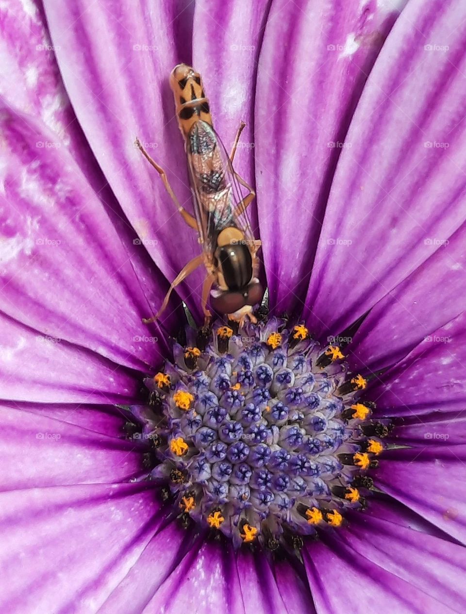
(1) What depth would a depth sensor at the camera report for the point at (292, 430)?
Solution: approximately 4.6cm
(2) How far into the scene is the insect, counting from the camera?
Solution: approximately 4.4cm
(3) Please tell me the depth of the flower disc florets as seen from the camera.
Solution: approximately 4.6cm
(4) Quick one: depth of the point at (333, 416)?
Solution: approximately 4.8cm
(5) depth of the point at (440, 36)
Solution: approximately 4.4cm
(6) Using depth, how far is the flower disc florets at (260, 434) from the insect at (213, 207)?
Solution: approximately 1.0cm
